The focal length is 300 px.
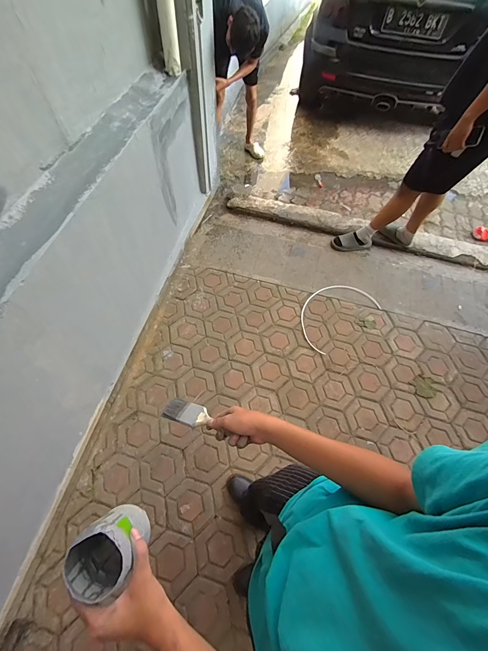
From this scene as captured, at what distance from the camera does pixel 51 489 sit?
1191mm

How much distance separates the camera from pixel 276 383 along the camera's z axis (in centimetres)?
160.3

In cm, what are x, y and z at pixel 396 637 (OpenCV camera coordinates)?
(11.5, 23.5, 22.6)

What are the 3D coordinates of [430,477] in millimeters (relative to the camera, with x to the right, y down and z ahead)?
(199, 162, 320)

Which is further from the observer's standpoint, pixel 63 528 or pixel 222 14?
pixel 222 14

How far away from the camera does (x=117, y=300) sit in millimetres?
1395

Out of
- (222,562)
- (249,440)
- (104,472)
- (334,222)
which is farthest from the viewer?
(334,222)

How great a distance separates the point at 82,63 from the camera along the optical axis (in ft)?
3.73

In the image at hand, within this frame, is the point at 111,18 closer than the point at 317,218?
Yes

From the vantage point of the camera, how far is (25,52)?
888 millimetres

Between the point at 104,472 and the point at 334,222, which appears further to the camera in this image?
the point at 334,222

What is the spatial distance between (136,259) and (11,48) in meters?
0.82

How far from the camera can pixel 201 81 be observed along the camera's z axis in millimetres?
1760

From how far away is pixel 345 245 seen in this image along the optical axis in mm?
2143

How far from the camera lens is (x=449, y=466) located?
297 millimetres

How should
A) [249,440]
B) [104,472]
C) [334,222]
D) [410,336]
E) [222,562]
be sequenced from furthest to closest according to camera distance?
[334,222] → [410,336] → [104,472] → [222,562] → [249,440]

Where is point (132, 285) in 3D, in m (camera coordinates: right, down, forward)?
(-0.570, -0.202, 1.532)

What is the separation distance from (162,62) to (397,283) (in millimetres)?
1900

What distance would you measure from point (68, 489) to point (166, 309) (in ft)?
3.32

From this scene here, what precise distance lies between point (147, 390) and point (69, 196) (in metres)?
0.95

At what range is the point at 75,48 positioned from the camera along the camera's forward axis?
1.09 metres

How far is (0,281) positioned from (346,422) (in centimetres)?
149.4

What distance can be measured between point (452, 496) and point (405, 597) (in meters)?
0.10
